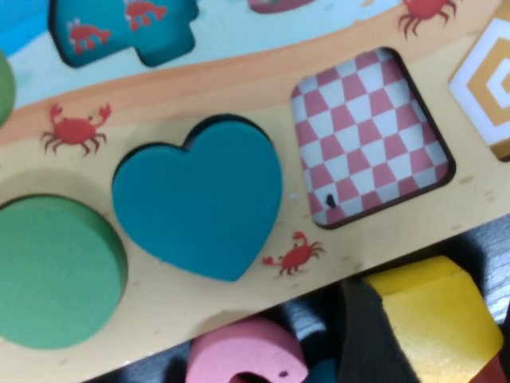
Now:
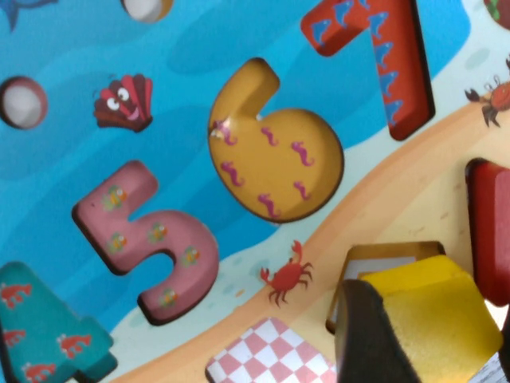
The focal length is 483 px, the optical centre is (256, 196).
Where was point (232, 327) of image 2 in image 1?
[342, 45]
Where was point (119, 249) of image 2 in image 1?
out of view
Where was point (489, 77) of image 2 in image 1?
out of view
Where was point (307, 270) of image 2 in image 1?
[455, 0]
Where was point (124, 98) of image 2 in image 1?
out of view
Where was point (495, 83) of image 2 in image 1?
out of view
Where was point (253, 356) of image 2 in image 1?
[347, 100]
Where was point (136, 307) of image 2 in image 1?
out of view
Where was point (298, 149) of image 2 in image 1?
out of view
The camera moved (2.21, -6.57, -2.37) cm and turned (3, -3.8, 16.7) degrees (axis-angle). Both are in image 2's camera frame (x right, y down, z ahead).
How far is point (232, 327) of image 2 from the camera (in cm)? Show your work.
Same point in image 1: (342, 45)
Lens distortion: small
With the camera's turn undone = (342, 45) rotated by (-3, 3.8, -16.7) degrees = (330, 48)
Shift in y = 48 - 327 = -279 px
Pixels from centre = 48 - 196 = -148 px
Depth = (focal length × move down - pixels from centre × move ahead) / shift = (483 × (-6.57) - (-148) × (-2.37)) / (-279) = (-3173.31 - 350.76) / (-279) = -3524.07 / (-279) = 12.6 cm
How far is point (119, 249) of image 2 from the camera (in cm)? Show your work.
Same point in image 1: out of view, so can't triangulate
Depth ≈ 12.2 cm
